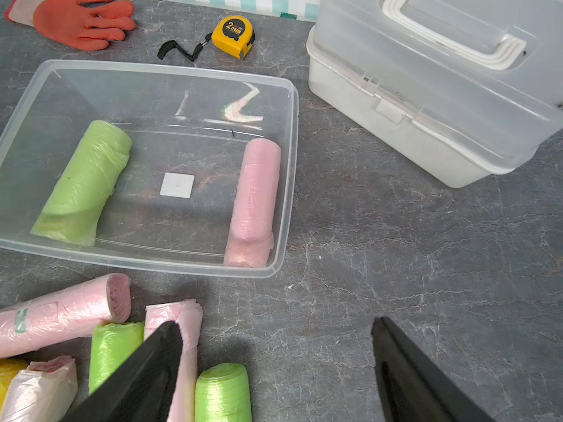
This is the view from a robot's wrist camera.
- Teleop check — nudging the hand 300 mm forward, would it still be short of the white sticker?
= no
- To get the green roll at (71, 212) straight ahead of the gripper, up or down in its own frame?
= down
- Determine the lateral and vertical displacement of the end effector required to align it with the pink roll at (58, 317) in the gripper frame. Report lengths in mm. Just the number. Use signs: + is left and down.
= [+212, +117]
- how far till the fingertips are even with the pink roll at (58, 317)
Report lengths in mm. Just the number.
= 104
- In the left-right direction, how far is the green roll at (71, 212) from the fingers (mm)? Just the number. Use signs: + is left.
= +227
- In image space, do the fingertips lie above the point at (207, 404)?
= yes
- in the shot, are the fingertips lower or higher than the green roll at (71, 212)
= lower
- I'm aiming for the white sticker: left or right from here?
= left
